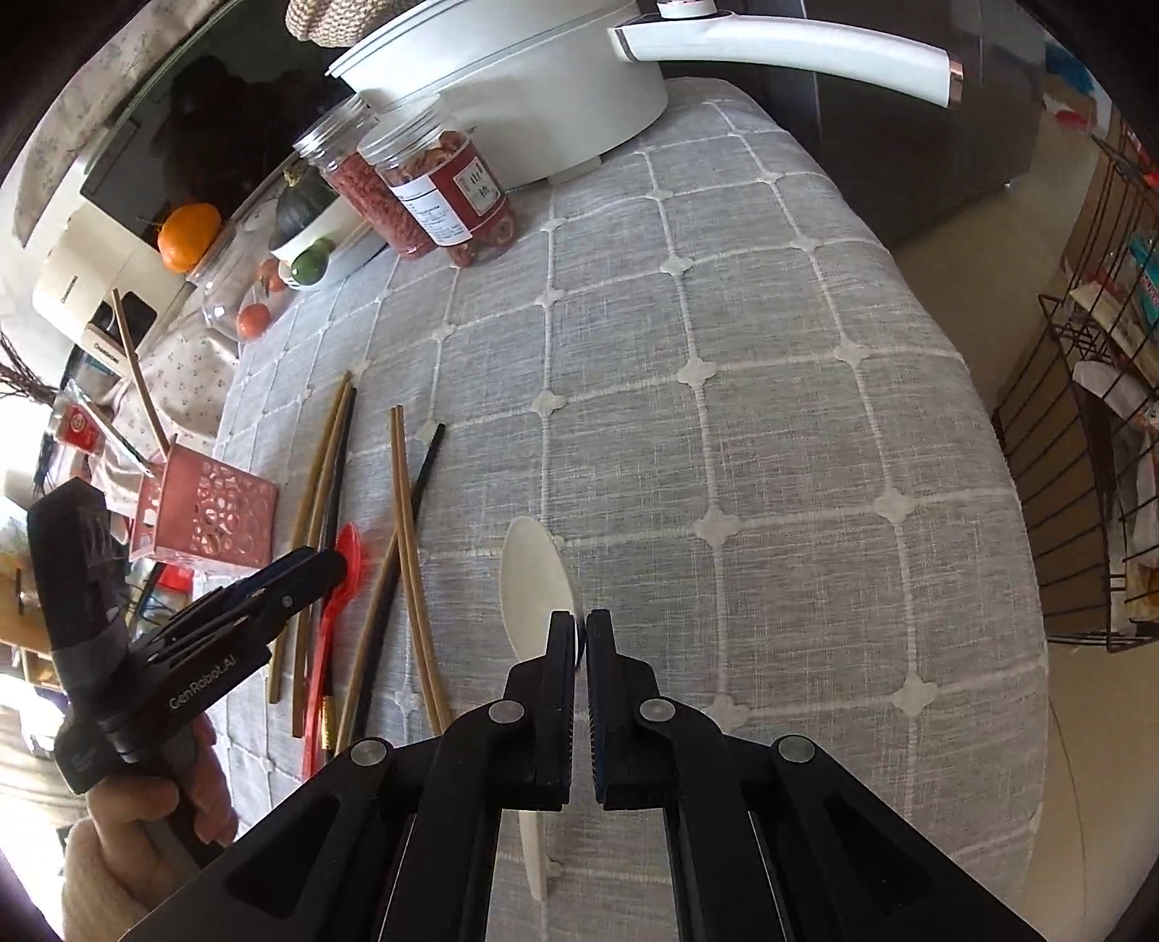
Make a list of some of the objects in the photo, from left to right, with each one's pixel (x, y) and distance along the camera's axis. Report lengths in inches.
- clear plastic container: [242, 298]; 14.1 in
- wooden chopstick: [301, 624]; 8.8 in
- green lime: [310, 267]; 10.1 in
- black chopstick: [331, 522]; 9.3 in
- wooden chopstick: [356, 705]; 7.7 in
- black chopstick: [380, 617]; 8.1 in
- glass jar: [432, 166]; 7.3 in
- wooden chopstick: [440, 715]; 6.9 in

